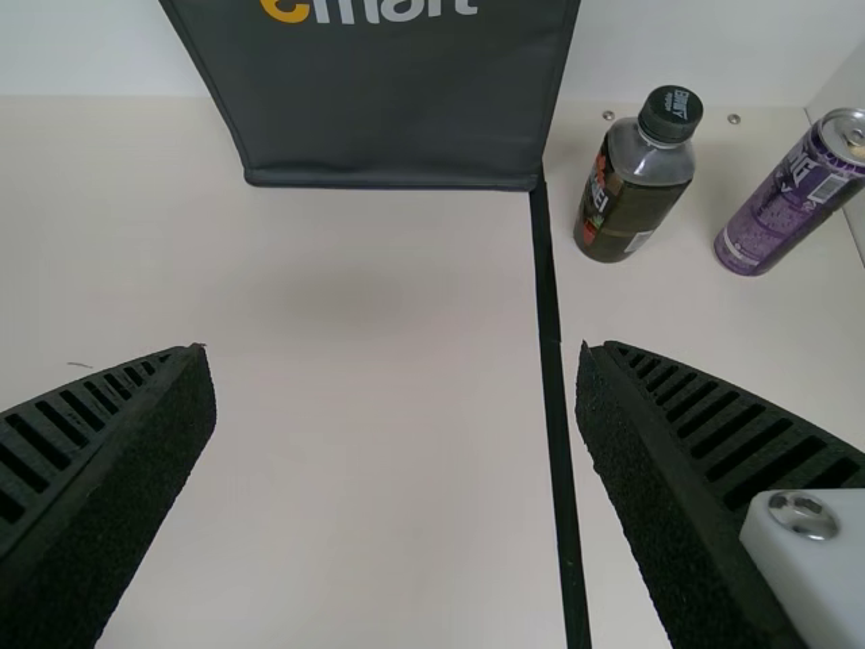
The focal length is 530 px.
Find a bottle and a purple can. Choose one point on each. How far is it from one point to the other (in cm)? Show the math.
Bottle: at (635, 181), depth ≈ 40.4 cm
Purple can: at (791, 196), depth ≈ 41.6 cm
Difference across the image ≈ 12.9 cm
Depth difference = 41.6 − 40.4 = 1.2 cm
Total distance = √(difference across the image² + depth difference²) = √(12.9² + 1.2²) = 13.0 cm
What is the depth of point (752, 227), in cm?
46.7
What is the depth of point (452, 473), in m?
0.425
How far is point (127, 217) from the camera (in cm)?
52.2
